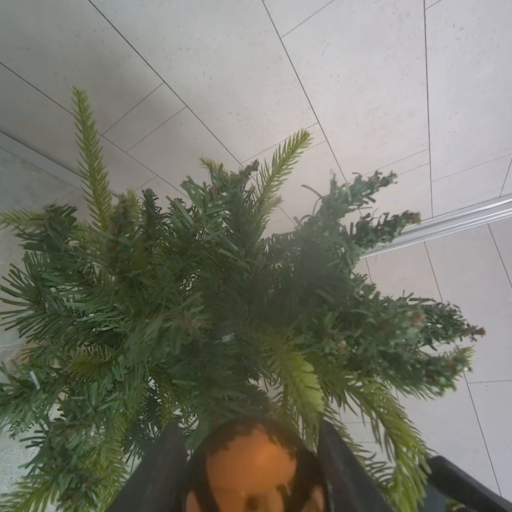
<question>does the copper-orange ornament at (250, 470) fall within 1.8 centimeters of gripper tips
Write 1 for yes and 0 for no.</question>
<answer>0</answer>
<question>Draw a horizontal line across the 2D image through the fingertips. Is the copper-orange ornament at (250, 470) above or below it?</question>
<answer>below</answer>
